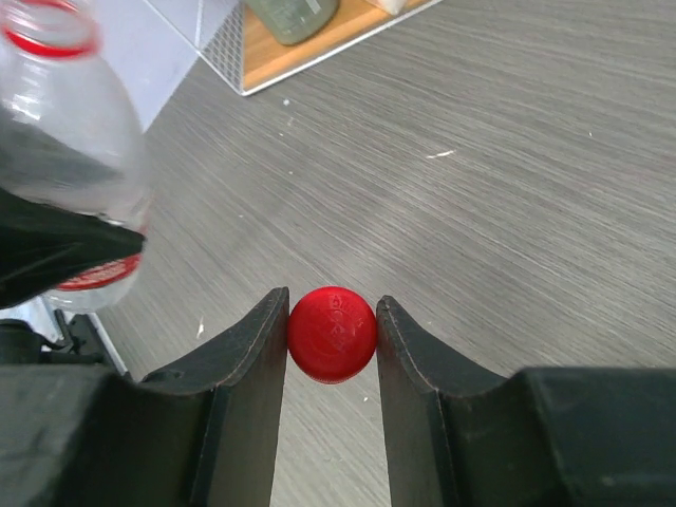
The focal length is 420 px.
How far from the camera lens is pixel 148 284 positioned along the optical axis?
48.7cm

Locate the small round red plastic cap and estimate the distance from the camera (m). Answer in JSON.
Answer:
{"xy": [332, 332], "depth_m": 0.133}

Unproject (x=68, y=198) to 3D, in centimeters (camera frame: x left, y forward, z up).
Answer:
(12.8, 19.2, 2.6)

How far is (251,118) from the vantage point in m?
0.492

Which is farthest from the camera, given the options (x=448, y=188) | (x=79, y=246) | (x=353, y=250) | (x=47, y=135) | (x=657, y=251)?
(x=353, y=250)

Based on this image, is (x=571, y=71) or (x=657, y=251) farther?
(x=571, y=71)

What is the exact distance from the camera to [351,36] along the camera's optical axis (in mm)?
444

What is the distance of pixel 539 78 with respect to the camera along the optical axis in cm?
33.8

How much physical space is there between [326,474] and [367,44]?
416mm

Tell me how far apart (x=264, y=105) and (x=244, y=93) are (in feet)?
0.118

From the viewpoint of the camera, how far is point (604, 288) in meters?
0.270

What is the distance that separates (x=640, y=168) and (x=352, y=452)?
29.0 cm

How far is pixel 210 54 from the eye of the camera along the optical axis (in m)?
0.575

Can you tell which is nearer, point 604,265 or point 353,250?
point 604,265

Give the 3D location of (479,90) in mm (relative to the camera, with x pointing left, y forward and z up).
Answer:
(-122, 361, 143)

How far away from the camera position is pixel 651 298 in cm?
25.6

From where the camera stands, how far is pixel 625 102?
0.300 m

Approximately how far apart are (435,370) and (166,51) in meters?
0.698
